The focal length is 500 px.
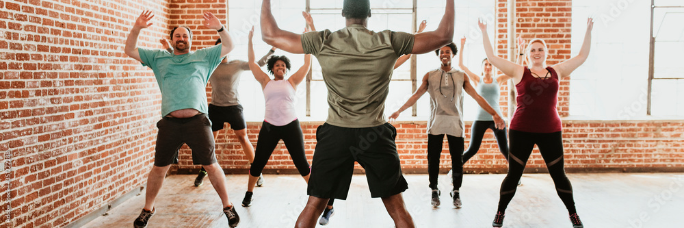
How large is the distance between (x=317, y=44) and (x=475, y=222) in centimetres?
255

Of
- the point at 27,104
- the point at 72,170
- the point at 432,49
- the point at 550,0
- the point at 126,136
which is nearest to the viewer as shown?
the point at 432,49

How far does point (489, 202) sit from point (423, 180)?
1222mm

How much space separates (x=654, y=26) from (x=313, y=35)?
19.7 feet

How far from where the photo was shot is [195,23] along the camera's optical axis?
21.0 ft

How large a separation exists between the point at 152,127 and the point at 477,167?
13.5ft

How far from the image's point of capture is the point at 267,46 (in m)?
6.56

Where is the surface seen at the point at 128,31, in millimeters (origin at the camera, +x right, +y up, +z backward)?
(-2231, 867, -5188)

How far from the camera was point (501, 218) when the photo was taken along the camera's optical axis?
3.98 metres

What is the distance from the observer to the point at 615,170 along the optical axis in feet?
21.3

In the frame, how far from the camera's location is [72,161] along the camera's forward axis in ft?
13.4

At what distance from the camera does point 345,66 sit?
235 centimetres

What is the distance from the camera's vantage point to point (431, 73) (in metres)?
4.68

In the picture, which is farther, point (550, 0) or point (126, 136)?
point (550, 0)

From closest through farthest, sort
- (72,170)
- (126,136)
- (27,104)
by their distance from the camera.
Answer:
(27,104), (72,170), (126,136)

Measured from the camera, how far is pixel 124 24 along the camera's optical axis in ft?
16.7

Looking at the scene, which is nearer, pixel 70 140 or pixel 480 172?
pixel 70 140

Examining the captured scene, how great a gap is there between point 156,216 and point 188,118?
3.88 ft

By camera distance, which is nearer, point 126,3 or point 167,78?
point 167,78

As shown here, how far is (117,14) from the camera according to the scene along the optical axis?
194 inches

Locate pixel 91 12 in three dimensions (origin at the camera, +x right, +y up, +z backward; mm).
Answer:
(-2221, 899, -4402)

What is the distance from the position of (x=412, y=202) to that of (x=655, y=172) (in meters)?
3.73

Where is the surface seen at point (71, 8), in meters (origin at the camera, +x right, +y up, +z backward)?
(-2.21, 0.86, -4.05)
